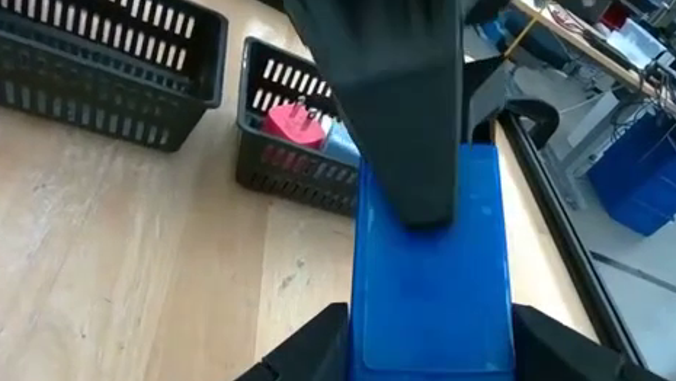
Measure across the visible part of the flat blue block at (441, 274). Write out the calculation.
True size ≈ 3.3 cm
Endpoints: (353, 274), (508, 274)
Size in the image = 508 - 353 = 155 px
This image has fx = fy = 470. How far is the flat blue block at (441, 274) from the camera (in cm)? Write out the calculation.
Depth = focal length × true size / size in the image = 470 × 3.3 / 155 = 10.0 cm
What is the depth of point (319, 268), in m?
0.289
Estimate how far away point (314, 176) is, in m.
0.295
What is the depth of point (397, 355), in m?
0.094
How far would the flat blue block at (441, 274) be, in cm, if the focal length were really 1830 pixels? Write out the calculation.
Depth = focal length × true size / size in the image = 1830 × 3.3 / 155 = 39.0 cm
